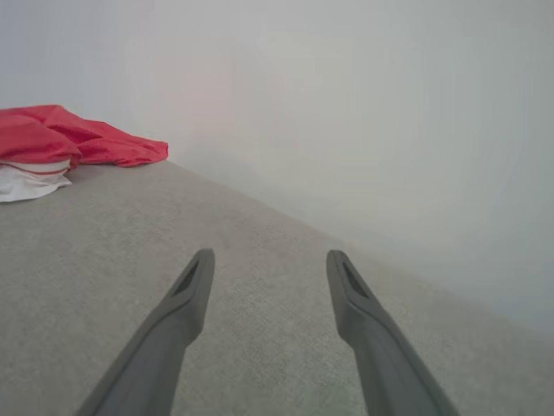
- depth reading for the surface at (397, 249): 0.430m
- the surface at (184, 239) camera range: 0.255m
- more distant of the surface at (416, 328) / the surface at (388, 352): The surface at (416, 328)
- the surface at (244, 352) camera range: 0.160m
- the surface at (359, 36) camera distance: 0.364m
- the surface at (132, 188) depth value: 0.347m
